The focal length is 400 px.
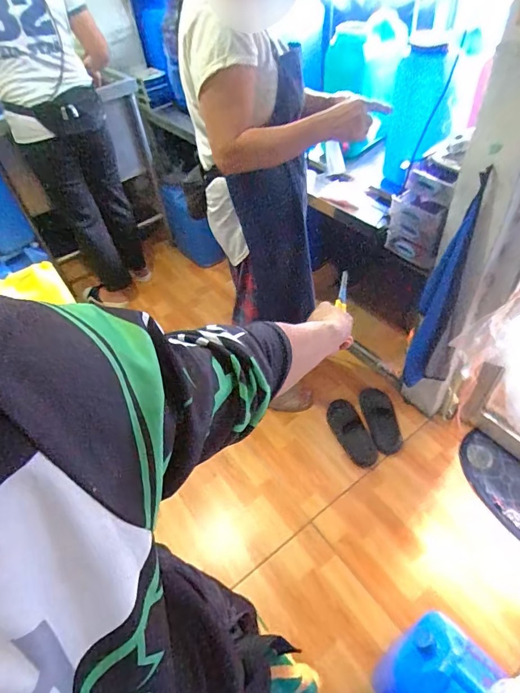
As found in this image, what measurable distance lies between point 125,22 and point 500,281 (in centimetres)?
196.2

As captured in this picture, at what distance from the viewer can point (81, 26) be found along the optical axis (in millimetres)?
1389

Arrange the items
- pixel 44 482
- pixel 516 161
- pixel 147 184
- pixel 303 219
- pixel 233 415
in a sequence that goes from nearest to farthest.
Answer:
pixel 44 482 → pixel 233 415 → pixel 516 161 → pixel 303 219 → pixel 147 184

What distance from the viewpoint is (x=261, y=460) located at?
1413 mm

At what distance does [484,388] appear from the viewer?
4.116 feet

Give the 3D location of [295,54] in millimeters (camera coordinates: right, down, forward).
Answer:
(77, -636, 882)

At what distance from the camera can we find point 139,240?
7.335 feet

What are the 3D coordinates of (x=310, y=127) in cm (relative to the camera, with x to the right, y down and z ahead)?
(10.6, -46.2, 85.3)

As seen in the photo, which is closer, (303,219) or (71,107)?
(303,219)

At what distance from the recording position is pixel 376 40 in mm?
1306

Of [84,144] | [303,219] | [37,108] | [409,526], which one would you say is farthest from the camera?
[84,144]

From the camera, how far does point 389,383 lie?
1.598 m

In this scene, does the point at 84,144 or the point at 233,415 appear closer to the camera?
the point at 233,415

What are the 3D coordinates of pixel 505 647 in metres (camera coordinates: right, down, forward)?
(0.629, 0.773, 1.038)

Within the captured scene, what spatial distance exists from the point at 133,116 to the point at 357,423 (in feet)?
5.325

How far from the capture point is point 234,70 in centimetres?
79.3

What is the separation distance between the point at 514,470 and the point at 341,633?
749 mm

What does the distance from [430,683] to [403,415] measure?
848 millimetres

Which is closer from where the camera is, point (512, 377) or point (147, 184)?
point (512, 377)

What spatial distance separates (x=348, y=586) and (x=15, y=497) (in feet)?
4.125

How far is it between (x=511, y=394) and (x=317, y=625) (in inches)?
32.92

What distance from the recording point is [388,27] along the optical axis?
132.2 centimetres

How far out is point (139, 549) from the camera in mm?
182
